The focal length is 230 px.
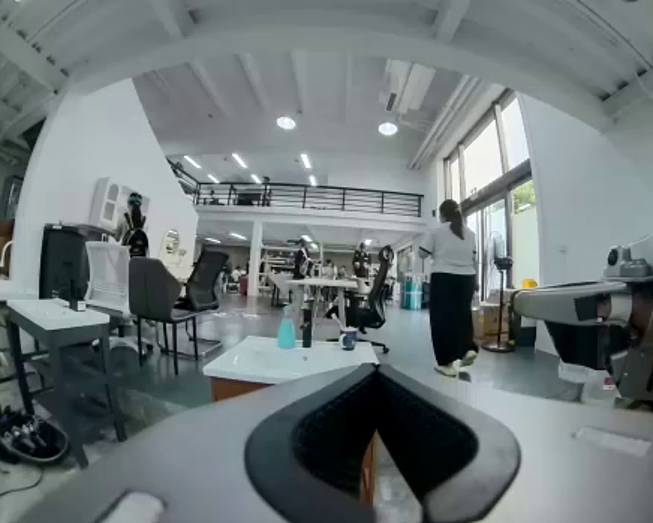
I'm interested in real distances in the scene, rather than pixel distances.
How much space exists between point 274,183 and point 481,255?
631.0 cm

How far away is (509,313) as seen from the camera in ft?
7.562

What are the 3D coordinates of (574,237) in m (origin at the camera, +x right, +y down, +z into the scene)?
(2.659, -0.269, 1.559)

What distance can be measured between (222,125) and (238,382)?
8293 millimetres

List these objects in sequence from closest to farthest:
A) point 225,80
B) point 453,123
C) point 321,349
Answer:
point 321,349
point 453,123
point 225,80

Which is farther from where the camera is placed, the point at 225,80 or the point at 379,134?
the point at 379,134

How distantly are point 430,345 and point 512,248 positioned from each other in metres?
2.275

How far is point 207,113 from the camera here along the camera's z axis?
20.474ft

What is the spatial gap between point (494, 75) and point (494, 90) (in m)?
3.203

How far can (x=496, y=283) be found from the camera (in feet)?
11.115

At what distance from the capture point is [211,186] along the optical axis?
24.443ft

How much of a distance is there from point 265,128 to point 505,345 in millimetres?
8132

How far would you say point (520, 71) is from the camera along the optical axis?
3.167 feet

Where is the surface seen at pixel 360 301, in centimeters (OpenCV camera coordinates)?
(30.5, 37.7, 206.1)

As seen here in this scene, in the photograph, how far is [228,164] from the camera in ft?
27.074

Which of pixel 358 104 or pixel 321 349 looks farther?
pixel 358 104

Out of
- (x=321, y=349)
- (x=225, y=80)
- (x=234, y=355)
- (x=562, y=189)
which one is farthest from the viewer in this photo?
(x=225, y=80)

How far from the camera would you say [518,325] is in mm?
2075

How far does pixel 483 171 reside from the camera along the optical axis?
384.4cm

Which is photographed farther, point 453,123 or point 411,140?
point 411,140

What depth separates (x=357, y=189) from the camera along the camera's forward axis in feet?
22.454

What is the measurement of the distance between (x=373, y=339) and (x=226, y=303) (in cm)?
372.4

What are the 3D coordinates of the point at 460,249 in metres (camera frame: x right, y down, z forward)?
(1.159, -0.106, 1.744)
